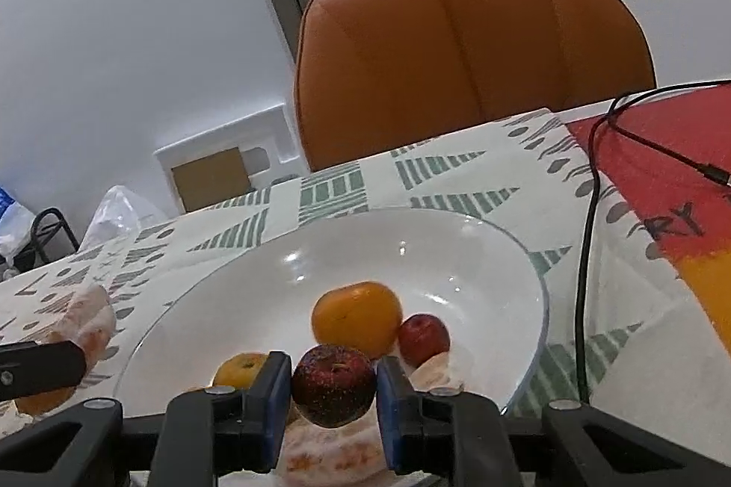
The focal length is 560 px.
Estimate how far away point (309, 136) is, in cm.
66.6
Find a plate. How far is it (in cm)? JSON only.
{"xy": [457, 267], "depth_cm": 27.3}
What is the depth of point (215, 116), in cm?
173.4
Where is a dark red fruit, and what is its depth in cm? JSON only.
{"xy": [332, 379], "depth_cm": 12.4}
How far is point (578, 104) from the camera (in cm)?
69.0
